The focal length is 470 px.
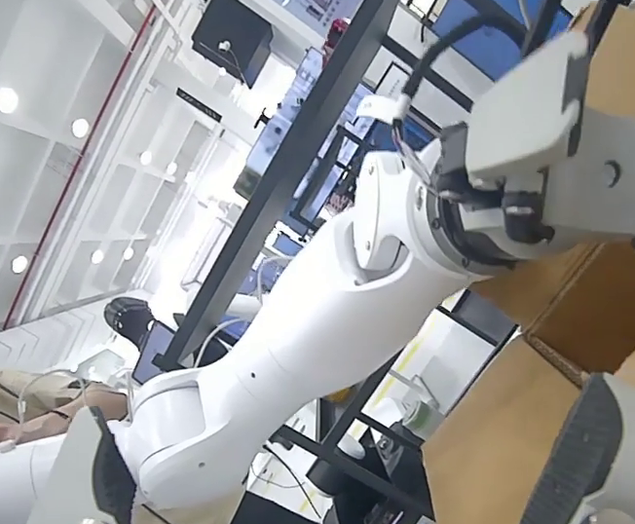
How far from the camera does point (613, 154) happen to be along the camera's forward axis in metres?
0.159

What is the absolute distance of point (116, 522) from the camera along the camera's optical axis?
0.262ft

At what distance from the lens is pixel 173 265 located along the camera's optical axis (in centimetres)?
567.5

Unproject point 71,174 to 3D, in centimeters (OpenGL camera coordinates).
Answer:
(-243.8, 79.9, -510.5)

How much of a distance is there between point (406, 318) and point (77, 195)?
5.294 metres

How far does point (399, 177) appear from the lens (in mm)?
285

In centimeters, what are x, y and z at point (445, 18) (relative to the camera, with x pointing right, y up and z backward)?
(92.7, 174.9, -375.1)

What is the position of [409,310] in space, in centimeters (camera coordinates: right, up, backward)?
(5.9, -3.6, -31.3)

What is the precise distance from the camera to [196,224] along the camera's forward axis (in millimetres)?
5620

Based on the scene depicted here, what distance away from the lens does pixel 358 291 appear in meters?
0.316

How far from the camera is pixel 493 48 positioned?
11.761 feet

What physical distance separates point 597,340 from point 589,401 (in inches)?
11.82

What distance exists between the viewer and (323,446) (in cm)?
83.1

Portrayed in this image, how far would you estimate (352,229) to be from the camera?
34.5cm

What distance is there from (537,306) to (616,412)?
29.0 centimetres
